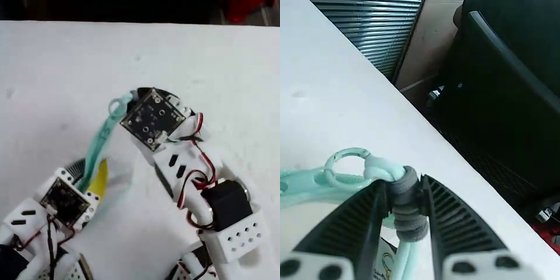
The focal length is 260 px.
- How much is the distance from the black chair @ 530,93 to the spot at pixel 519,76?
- 46 millimetres.
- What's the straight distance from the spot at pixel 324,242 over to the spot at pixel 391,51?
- 1289 millimetres.
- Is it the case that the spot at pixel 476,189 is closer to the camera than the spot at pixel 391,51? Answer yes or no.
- Yes.
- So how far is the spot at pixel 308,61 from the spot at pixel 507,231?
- 489 millimetres.
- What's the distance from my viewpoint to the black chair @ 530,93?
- 587 millimetres.
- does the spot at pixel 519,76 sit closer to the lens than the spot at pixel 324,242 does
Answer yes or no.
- No.
